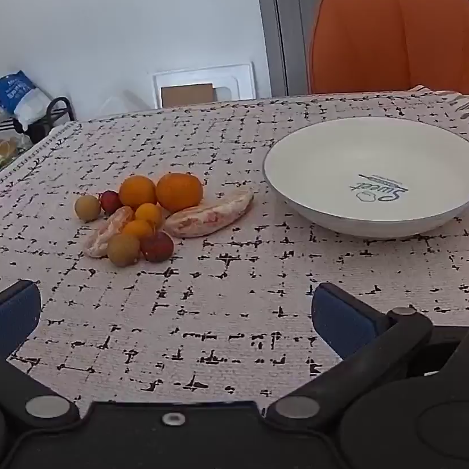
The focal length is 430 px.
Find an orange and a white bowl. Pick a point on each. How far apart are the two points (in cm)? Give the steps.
Orange: pixel (179, 190), depth ≈ 38.5 cm
White bowl: pixel (368, 178), depth ≈ 37.8 cm
Gap across the image ≈ 18.2 cm
Depth gap = 38.5 − 37.8 = 0.7 cm
Total distance = √(gap across the image² + depth gap²) = √(18.2² + 0.7²) = 18.2 cm
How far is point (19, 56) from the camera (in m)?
2.070
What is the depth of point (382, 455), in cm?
4.2
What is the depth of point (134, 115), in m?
0.713
